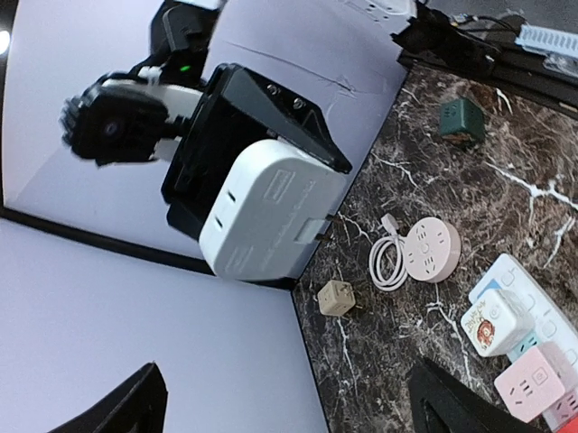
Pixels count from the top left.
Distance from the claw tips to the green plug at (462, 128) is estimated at 43.1cm.
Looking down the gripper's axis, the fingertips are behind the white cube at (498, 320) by 11.9cm.
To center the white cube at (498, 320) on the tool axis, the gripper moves 21.1cm right and 10.4cm down.
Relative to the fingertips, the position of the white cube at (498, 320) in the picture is higher.
